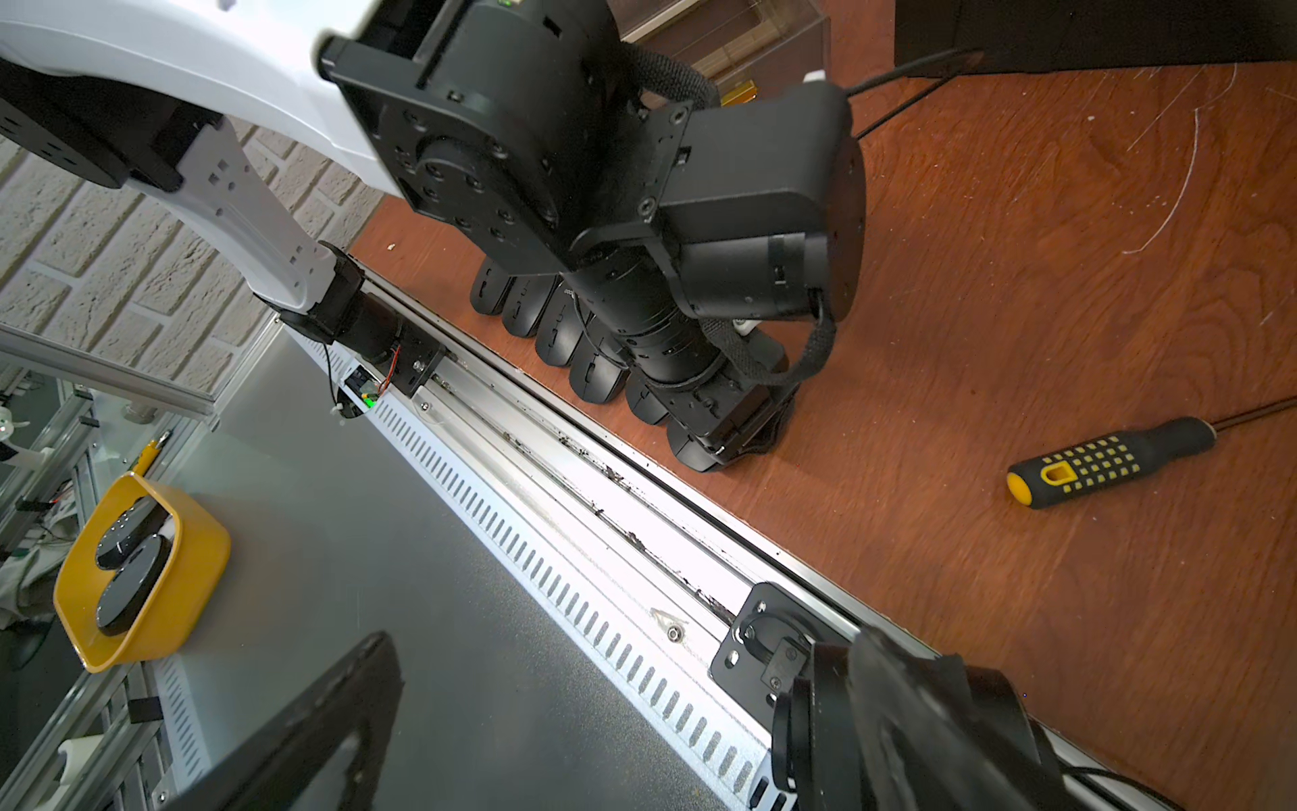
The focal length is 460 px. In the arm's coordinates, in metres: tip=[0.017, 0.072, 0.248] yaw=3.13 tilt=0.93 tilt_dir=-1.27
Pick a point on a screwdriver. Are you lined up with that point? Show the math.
Screwdriver: pixel (1119, 457)
Where the gripper would land, going straight down: (772, 625)
Gap right in the image ≈ 0.194 m
Gap up in the image ≈ 0.081 m
Image right, in the arm's axes = (cos(yaw), sin(yaw)) = (cos(3.13), sin(3.13)) = (-1.000, 0.012)
Image up, in the arm's axes = (-sin(yaw), cos(yaw)) = (-0.012, -1.000)
Move = gap right · image right + gap up · image up = 0.194 · (-1.000, 0.012) + 0.081 · (-0.012, -1.000) = (-0.195, -0.079) m
New position = tip + move = (0.017, 0.072) + (-0.195, -0.079) = (-0.178, -0.007) m
Length of the move = √((-0.195)² + (-0.079)²) = 0.210 m
Lined up (within 0.02 m)? 0.210 ≥ 0.02, so no
